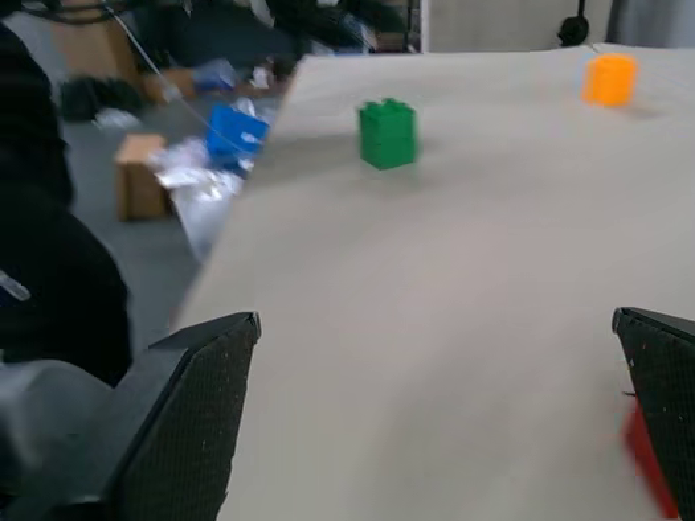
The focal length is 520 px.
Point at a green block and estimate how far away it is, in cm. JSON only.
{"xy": [387, 123], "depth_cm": 35.8}
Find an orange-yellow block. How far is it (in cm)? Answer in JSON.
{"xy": [610, 77], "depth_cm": 49.8}
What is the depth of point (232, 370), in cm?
8.8
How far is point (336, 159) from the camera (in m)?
0.40
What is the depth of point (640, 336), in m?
0.10
